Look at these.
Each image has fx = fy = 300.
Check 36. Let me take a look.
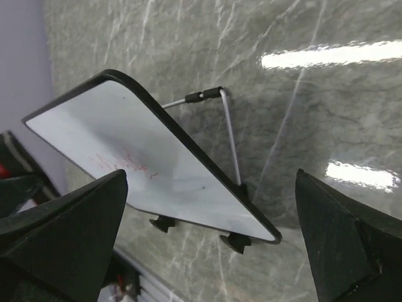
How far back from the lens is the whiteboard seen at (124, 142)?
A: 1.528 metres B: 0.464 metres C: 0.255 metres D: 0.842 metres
C: 0.255 metres
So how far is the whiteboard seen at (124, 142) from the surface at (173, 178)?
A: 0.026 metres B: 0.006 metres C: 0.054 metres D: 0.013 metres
C: 0.054 metres
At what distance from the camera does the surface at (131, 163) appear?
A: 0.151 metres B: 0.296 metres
B: 0.296 metres
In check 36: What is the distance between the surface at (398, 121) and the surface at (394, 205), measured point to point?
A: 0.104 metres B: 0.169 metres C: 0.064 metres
C: 0.064 metres
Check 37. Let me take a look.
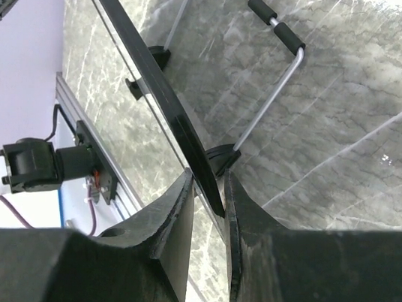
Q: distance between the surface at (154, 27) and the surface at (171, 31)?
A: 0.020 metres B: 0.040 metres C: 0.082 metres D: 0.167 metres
B: 0.040 metres
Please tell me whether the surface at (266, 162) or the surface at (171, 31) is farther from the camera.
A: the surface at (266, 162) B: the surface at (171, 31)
B: the surface at (171, 31)
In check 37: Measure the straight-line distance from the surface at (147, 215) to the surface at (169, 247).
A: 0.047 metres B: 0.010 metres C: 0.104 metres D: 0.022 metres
D: 0.022 metres
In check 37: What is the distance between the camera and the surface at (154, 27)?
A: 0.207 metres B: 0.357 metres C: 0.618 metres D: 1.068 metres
B: 0.357 metres
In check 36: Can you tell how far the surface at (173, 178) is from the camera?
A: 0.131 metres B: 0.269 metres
B: 0.269 metres
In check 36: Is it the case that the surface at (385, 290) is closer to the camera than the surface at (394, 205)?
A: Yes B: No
A: Yes
